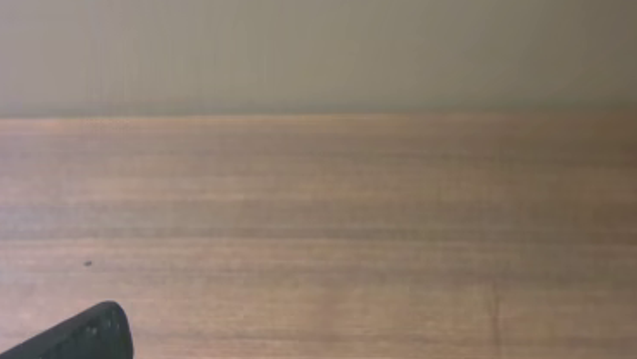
(1) Distance of the point at [275, 228] from the lens?
Solution: 17.7 in
(2) What's the range from the camera to the point at [154, 88]?
Solution: 26.2 in
(3) How far does the camera sit from the point at [290, 113]?
Solution: 25.9 in
(4) What margin of depth does the point at [263, 80] have over the point at [176, 166]?
Solution: 3.5 in
